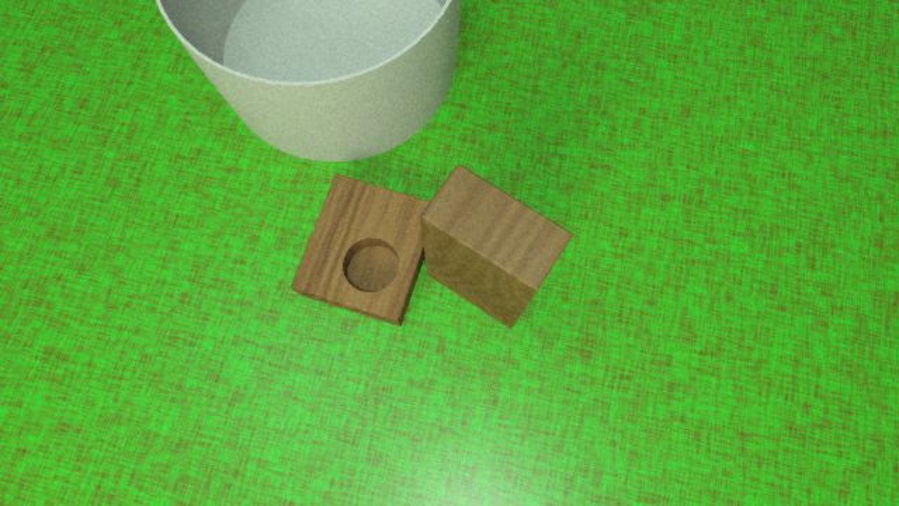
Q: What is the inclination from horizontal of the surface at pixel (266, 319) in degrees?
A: 0°.
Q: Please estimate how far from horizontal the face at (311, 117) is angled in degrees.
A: 88°.
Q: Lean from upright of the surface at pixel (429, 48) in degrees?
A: 1°.
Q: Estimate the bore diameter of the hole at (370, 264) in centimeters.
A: 2.9 centimetres.
